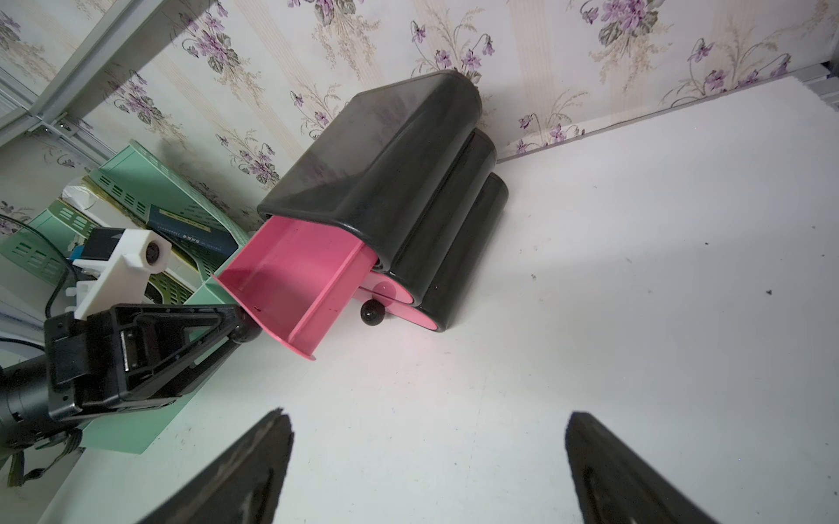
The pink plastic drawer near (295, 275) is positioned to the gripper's left.
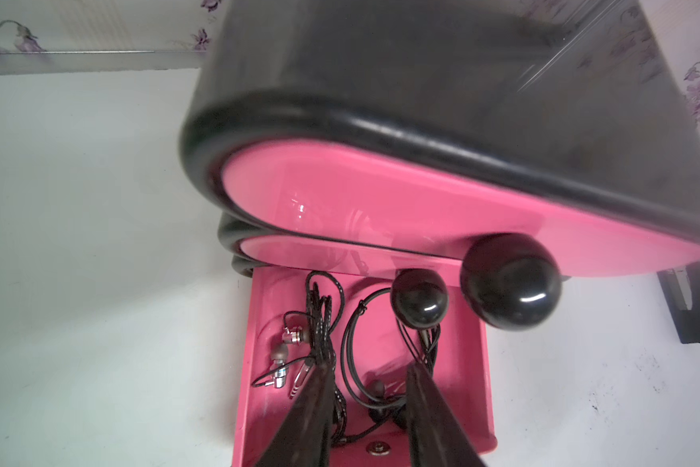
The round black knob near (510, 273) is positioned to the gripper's right.
